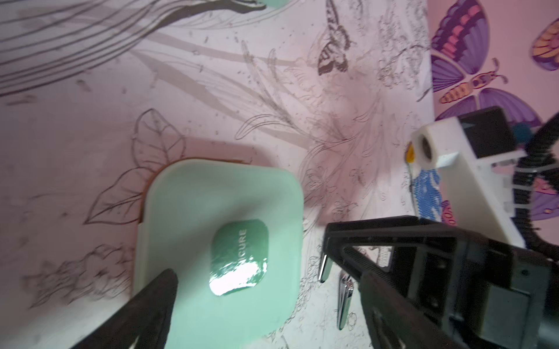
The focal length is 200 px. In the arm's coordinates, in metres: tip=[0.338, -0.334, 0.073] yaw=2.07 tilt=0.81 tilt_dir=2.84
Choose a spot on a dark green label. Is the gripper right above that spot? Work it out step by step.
Dark green label: at (239, 256)
Going straight down, the gripper lands at: (238, 261)
Error right in the picture: about -0.001 m
Error up in the picture: about 0.003 m
Picture right, in the arm's axes = (cos(yaw), sin(yaw)) = (cos(2.07), sin(2.07)) = (-0.479, 0.878)
Picture up, in the arm's axes = (-sin(yaw), cos(yaw)) = (-0.878, -0.479)
Move = error right * picture right + error up * picture up = -0.001 * (-0.479, 0.878) + 0.003 * (-0.878, -0.479) = (-0.002, -0.002) m
New position = tip + move = (0.338, -0.334) + (-0.002, -0.002) = (0.336, -0.336) m
Length of the move = sqrt((-0.002)^2 + (-0.002)^2) = 0.003 m
Lined up (within 0.02 m)? 0.003 < 0.02, so yes
